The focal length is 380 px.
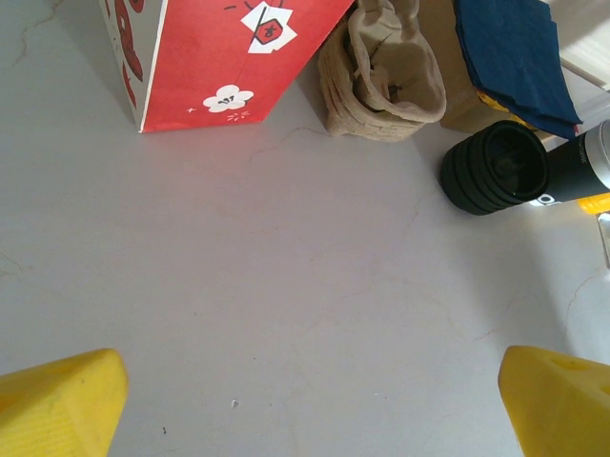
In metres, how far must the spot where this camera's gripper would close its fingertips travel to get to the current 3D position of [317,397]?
0.234

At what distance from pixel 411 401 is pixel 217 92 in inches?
12.22

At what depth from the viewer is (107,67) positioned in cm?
29.5

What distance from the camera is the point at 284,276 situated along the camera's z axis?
317mm

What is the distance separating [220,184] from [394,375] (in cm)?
23.1

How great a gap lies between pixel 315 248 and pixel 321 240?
0.011 metres

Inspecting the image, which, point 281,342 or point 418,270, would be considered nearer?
point 281,342

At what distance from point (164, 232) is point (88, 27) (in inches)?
7.00

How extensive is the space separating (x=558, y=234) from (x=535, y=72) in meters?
0.223

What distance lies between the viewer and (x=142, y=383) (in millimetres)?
250

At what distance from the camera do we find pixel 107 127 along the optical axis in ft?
0.928

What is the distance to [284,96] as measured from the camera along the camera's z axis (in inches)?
14.43

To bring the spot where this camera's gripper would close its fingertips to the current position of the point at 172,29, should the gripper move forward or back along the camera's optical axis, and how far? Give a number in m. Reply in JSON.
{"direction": "forward", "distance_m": 0.100}

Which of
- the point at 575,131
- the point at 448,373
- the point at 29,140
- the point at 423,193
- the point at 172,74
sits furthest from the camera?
the point at 575,131

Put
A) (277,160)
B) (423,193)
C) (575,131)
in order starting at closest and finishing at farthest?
(277,160), (423,193), (575,131)

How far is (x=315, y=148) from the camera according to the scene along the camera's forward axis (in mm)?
367

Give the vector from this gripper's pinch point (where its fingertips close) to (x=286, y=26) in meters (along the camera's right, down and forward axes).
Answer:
(-0.013, -0.152, 0.123)

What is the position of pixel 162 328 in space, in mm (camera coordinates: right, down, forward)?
(-101, 72, 265)

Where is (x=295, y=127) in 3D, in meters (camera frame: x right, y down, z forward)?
(-0.009, -0.098, 0.364)

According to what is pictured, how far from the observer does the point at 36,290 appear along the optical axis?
0.237m

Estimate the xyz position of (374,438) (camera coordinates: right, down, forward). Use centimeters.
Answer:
(5.8, 17.9, 31.7)

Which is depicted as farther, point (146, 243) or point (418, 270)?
point (418, 270)

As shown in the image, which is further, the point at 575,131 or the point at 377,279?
the point at 575,131

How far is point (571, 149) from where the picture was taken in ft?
1.473

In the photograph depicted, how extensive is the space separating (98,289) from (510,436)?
1.373ft

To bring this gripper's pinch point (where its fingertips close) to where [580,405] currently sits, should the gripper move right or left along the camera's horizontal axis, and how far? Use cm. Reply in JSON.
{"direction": "right", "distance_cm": 4.8}

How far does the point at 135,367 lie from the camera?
25.1 cm
